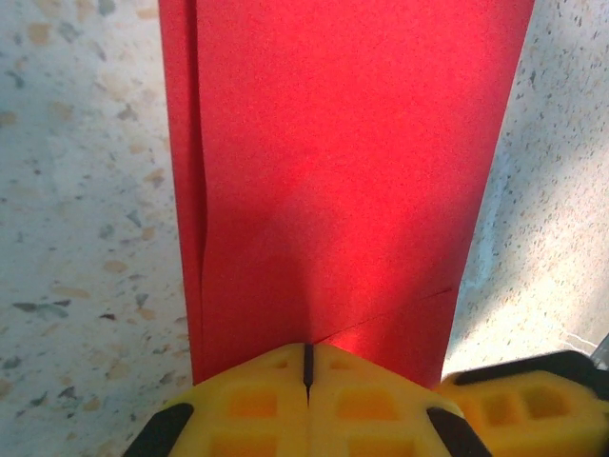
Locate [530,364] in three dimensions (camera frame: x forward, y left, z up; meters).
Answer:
(0.111, -0.068, -0.041)

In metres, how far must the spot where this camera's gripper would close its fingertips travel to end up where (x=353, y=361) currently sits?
0.018

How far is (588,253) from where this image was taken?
0.846ft

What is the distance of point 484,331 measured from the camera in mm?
175

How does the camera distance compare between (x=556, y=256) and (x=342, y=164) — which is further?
(x=556, y=256)

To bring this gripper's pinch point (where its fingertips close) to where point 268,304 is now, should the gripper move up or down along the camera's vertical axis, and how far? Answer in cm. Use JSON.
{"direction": "up", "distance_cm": 1.8}

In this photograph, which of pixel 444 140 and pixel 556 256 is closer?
pixel 444 140

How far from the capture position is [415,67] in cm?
8.4

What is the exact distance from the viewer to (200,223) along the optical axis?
6.5cm

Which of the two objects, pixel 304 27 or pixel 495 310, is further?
pixel 495 310

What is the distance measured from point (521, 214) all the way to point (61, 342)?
0.167m

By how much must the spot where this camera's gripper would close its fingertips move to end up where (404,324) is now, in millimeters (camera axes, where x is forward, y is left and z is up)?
(27, -31, 3)

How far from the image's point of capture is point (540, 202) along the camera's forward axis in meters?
0.168

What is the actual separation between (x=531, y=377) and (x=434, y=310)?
0.034m

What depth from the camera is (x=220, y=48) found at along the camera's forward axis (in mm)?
57

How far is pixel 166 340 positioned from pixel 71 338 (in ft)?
0.052

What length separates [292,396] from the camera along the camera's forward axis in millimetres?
66

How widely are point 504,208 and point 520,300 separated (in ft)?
0.251

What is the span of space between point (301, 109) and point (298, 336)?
0.053m

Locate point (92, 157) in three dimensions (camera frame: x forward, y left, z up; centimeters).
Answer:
(5.2, 3.0, 1.0)

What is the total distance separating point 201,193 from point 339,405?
0.045 meters

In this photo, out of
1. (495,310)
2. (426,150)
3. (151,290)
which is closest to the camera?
(151,290)

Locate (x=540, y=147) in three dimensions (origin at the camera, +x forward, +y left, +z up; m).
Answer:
(0.148, -0.096, 0.033)

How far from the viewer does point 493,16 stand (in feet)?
0.313

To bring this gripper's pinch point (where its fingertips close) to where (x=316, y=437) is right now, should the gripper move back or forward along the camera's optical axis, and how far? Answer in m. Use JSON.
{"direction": "back", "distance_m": 0.038}

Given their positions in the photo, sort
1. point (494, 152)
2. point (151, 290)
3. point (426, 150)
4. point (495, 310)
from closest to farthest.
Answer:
point (151, 290)
point (426, 150)
point (494, 152)
point (495, 310)

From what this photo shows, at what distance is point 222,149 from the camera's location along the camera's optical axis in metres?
0.063
